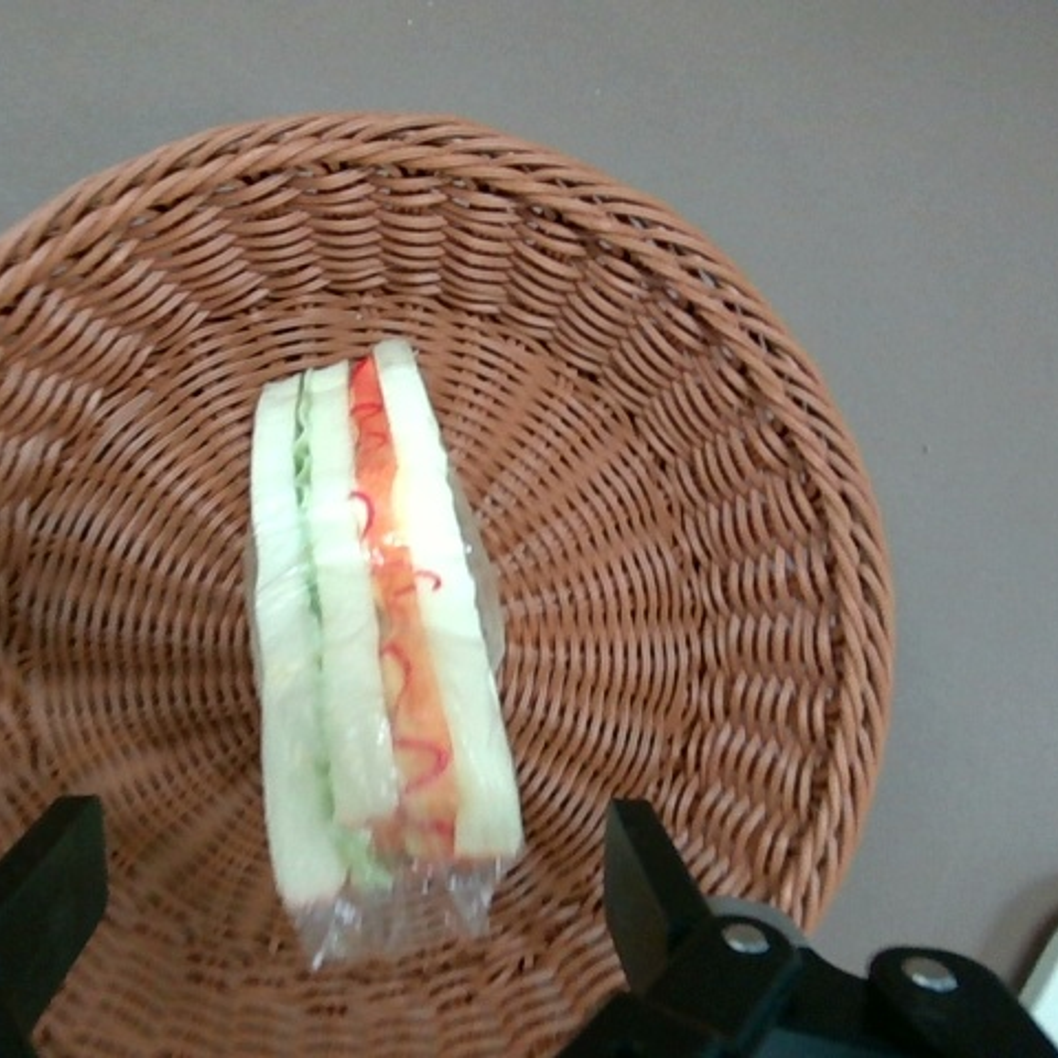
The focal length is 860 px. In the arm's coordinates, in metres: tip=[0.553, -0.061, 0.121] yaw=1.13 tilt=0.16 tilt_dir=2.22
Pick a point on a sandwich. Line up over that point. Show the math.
Sandwich: pixel (375, 640)
Spot straight below the gripper: (361, 807)
Gap right in the image ~ 0.004 m
Gap up in the image ~ 0.032 m
Image right, in the arm's axes = (cos(yaw), sin(yaw)) = (cos(1.13), sin(1.13)) = (0.427, 0.904)
Image up, in the arm's axes = (-sin(yaw), cos(yaw)) = (-0.904, 0.427)
Move = gap right * image right + gap up * image up = 0.004 * (0.427, 0.904) + 0.032 * (-0.904, 0.427) = (-0.027, 0.017) m
New position = tip + move = (0.553, -0.061) + (-0.027, 0.017) = (0.526, -0.044) m
Distance to move = sqrt((-0.027)**2 + 0.017**2) = 0.032 m
Already lined up (within 0.02 m)? 0.032 >= 0.02, so no
